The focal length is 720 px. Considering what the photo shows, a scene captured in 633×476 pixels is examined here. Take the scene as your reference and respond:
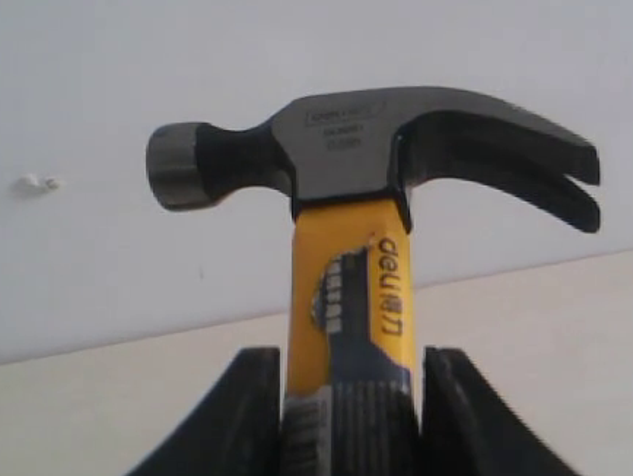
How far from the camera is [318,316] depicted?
10.4 cm

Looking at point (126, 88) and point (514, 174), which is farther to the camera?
point (126, 88)

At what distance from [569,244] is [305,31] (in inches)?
12.54

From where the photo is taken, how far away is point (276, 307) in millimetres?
510

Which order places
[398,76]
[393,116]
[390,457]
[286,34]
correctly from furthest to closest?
1. [398,76]
2. [286,34]
3. [393,116]
4. [390,457]

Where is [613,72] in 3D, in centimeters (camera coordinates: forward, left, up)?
(48.3, -20.4, 11.4)

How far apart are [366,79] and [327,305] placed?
33.1 cm

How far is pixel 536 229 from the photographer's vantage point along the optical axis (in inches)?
22.08

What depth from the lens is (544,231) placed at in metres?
0.567

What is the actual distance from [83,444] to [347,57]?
0.260 meters

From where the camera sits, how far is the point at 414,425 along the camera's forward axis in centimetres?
9.6

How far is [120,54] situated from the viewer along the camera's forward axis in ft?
1.182

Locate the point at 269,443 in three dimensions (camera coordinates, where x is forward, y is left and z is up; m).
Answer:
(0.100, 0.006, -0.028)

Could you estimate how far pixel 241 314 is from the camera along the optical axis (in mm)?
502

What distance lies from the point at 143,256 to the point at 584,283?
1.146 ft

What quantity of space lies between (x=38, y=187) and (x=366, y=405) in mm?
339

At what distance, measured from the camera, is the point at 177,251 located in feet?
1.473

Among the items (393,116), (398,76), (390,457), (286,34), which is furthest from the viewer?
(398,76)

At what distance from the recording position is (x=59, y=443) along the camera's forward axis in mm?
410

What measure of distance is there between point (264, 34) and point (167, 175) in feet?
0.830

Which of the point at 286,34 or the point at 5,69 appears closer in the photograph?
the point at 5,69

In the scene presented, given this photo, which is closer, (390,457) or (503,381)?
(390,457)

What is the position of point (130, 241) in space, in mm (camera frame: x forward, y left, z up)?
(433, 110, -2)
